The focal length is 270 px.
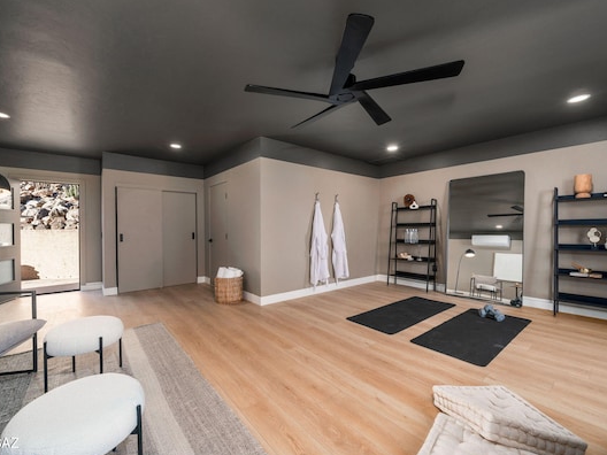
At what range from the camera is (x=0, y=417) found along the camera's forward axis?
5.12 feet

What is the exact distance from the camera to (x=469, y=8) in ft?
5.50

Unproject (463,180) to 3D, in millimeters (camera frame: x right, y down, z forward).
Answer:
(2677, -799, 4665)

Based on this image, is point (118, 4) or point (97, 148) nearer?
point (118, 4)

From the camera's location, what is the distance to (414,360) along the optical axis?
2.47m

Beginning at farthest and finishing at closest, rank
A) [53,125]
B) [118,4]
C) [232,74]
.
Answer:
[53,125]
[232,74]
[118,4]

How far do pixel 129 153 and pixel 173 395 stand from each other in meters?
4.25

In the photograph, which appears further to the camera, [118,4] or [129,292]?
[129,292]

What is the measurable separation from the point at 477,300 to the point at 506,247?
0.92 metres

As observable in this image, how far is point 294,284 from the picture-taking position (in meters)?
4.37

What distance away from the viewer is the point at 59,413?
1.04 meters

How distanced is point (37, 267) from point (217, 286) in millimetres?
5760

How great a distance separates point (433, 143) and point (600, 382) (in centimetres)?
339

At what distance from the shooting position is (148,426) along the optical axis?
155 centimetres

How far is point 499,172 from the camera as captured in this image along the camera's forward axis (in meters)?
4.34

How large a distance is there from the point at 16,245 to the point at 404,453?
240 inches

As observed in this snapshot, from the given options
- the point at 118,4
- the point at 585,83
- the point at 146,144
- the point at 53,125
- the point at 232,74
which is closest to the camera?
the point at 118,4

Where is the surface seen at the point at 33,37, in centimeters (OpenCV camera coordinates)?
(-187, -132, 167)

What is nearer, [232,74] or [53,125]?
[232,74]

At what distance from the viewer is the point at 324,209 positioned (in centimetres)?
480

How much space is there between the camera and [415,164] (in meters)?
5.32

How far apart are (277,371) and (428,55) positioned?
9.19ft

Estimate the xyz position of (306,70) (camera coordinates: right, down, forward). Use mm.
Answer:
(14, -1337, 2225)
